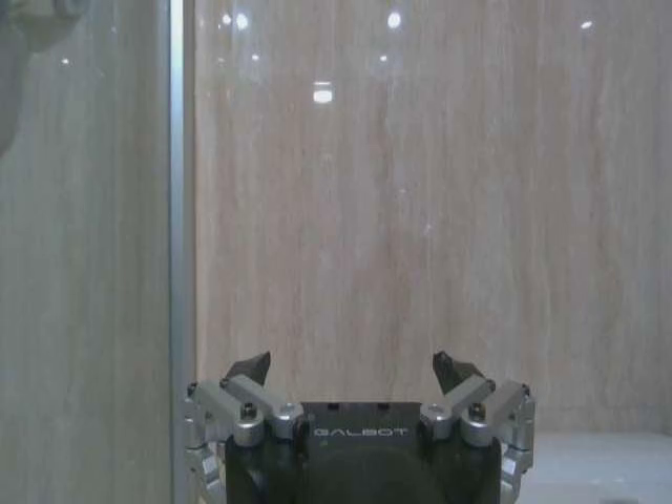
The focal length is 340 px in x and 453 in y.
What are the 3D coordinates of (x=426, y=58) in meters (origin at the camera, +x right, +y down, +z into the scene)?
(0.172, -0.299, 0.657)

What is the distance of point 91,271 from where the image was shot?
0.580 metres

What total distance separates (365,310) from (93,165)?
1.718 ft

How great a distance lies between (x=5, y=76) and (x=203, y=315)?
46.7cm

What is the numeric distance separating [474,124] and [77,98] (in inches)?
28.72

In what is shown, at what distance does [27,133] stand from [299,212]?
0.481m

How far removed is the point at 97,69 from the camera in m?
0.600

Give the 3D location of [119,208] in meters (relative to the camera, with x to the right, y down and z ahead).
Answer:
(-0.382, -0.071, 0.587)

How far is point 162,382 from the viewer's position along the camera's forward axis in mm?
565

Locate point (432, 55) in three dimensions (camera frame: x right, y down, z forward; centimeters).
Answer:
(18.2, -30.3, 65.7)

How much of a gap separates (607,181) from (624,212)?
0.054 metres

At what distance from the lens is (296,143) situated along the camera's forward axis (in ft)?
2.139

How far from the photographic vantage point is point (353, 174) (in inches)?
25.45

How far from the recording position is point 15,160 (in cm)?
58.4

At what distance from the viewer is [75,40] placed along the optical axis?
1.970 ft

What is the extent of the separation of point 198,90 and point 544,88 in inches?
26.17

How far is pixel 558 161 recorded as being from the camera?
0.641m

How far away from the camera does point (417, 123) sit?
2.132 feet
